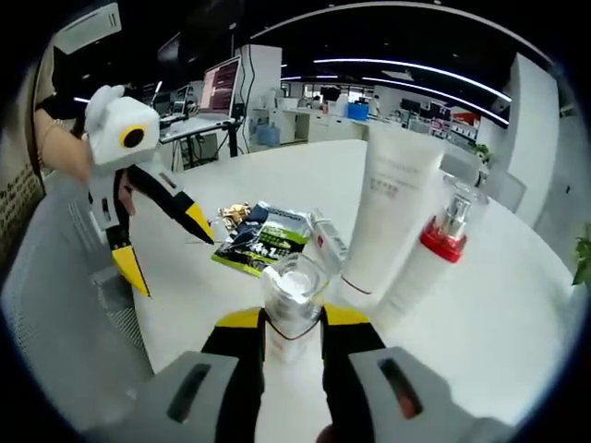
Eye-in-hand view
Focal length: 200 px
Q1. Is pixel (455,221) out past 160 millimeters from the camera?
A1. no

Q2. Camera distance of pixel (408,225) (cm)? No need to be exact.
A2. Estimated at 13 centimeters.

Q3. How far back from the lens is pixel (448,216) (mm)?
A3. Depth: 102 millimeters.

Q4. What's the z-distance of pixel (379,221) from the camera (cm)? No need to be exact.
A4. It's about 14 centimeters away.

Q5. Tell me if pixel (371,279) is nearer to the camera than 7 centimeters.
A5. no

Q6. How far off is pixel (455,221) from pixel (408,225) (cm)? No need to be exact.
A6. I'd say 4 centimeters.

